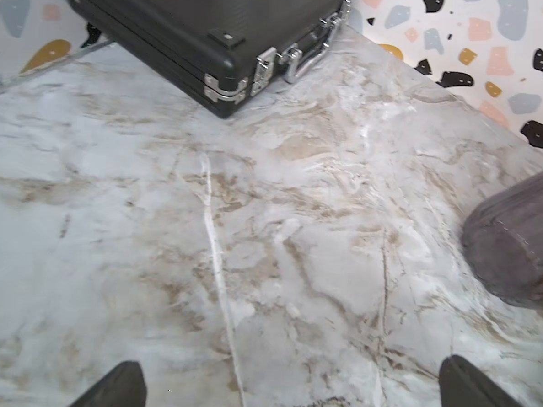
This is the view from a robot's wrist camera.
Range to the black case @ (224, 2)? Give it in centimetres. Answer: Its depth is about 29.7 cm.
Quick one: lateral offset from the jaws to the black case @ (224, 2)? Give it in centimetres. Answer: Probably 6.4 cm to the left.
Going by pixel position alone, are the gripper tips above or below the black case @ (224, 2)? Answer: The gripper tips appear below the black case @ (224, 2) in the picture.
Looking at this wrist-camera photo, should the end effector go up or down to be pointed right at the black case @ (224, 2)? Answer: Up, as the camera sees it.
